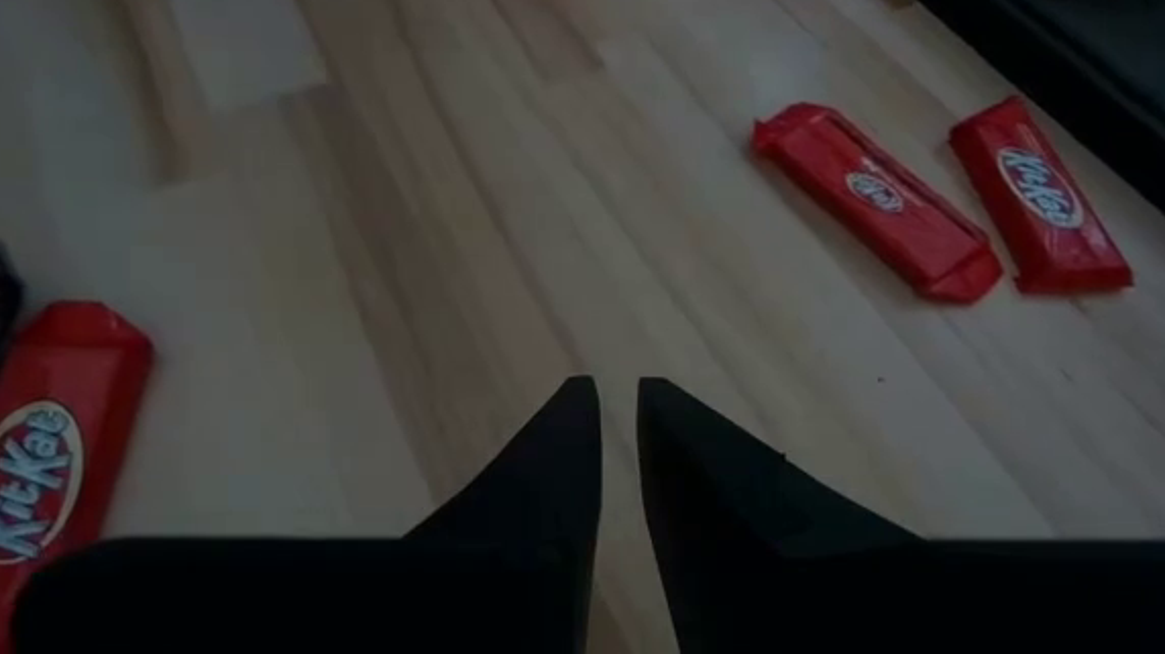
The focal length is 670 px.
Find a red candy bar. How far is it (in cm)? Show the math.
Position in the image: (1058, 243)
Opposite edges: (974, 117), (1082, 290)
Span in pixels = sqrt((1082 - 974)^2 + (290 - 117)^2) = 204 px
Physical span ≈ 7.1 cm
Distance = focal length * physical span / span in pixels = 670 * 7.1 / 204 = 23.3 cm
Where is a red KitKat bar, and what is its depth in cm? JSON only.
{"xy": [27, 502], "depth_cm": 14.6}
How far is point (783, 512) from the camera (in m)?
0.063
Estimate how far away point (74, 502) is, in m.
0.148
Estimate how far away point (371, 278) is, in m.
0.195
